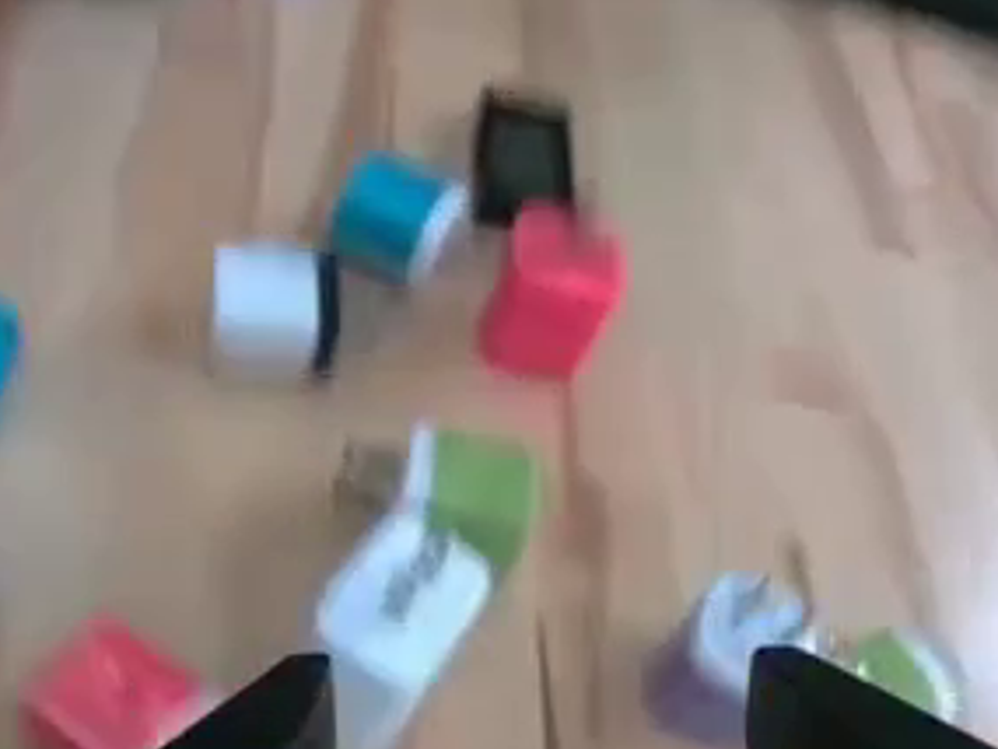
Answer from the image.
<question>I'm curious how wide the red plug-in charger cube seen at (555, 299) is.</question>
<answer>33 millimetres.</answer>
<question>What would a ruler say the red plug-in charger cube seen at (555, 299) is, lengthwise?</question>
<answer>49 millimetres.</answer>
